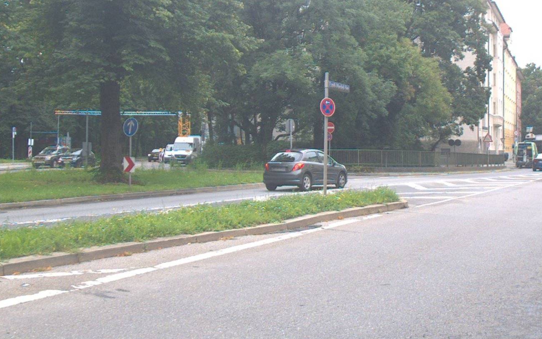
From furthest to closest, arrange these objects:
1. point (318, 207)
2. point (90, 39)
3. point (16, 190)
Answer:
point (90, 39) > point (16, 190) > point (318, 207)

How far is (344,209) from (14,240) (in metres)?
7.83

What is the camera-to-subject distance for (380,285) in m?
7.61

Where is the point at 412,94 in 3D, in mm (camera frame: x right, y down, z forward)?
(10571, -5313, 49663)

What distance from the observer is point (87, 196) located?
20.7 m

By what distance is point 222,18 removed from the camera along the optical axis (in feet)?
77.4

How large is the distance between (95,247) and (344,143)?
130 ft

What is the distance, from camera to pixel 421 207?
1751cm

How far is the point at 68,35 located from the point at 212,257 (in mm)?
16865

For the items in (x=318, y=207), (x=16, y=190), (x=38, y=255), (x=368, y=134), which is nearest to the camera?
(x=38, y=255)

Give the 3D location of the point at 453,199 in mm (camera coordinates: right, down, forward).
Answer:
(5581, 884, 20519)

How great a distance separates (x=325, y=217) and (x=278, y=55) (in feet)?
79.2

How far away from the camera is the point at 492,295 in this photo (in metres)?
7.11

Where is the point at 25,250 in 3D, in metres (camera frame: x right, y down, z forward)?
(-3.02, 0.94, 8.39)

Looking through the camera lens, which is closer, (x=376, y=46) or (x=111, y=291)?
(x=111, y=291)

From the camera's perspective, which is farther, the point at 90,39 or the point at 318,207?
the point at 90,39

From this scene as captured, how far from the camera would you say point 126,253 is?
9.18m

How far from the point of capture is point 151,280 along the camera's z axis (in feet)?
25.2

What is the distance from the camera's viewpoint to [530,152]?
69351 millimetres

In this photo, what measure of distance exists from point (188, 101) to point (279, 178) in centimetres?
517

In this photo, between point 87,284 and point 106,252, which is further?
point 106,252

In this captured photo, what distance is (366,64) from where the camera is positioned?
43.3 meters

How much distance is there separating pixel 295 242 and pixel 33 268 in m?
4.25
